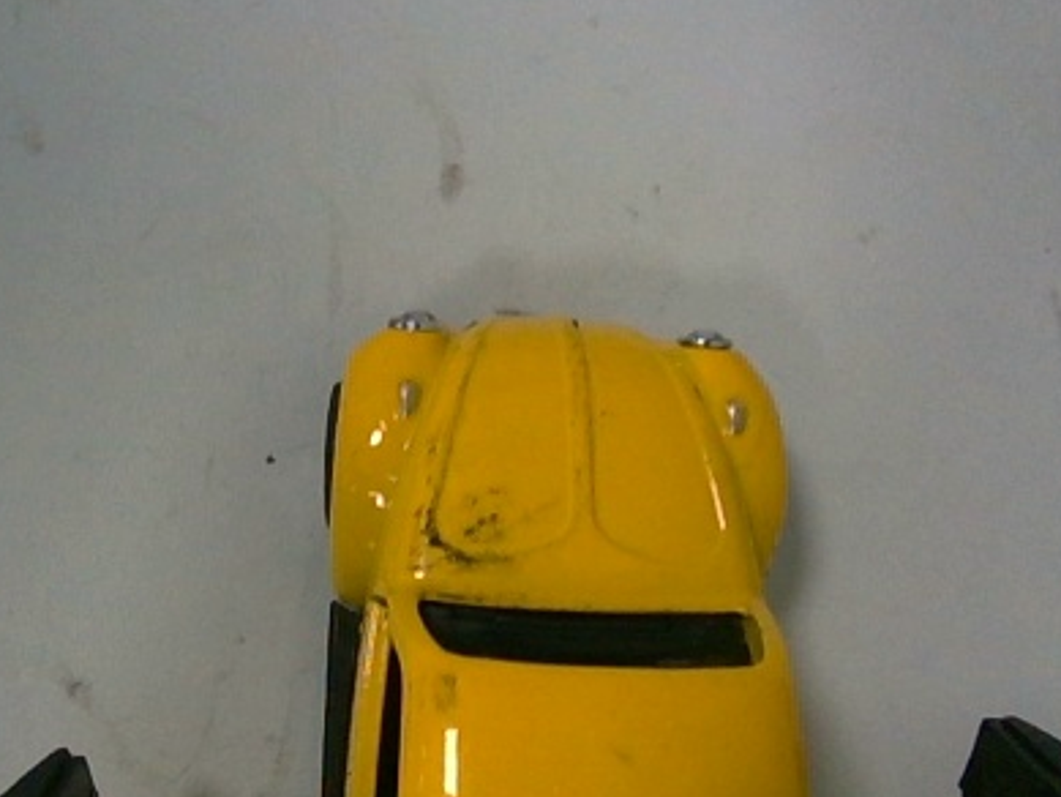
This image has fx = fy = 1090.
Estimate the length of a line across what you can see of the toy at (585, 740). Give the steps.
Physical size ≈ 4.6 cm
Opposite edges: (326, 733), (803, 747)
Apparent size = √((803 − 326)² + (747 − 733)²) = 477 px
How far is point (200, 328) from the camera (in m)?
0.140
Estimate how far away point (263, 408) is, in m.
0.138
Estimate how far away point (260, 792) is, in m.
0.125
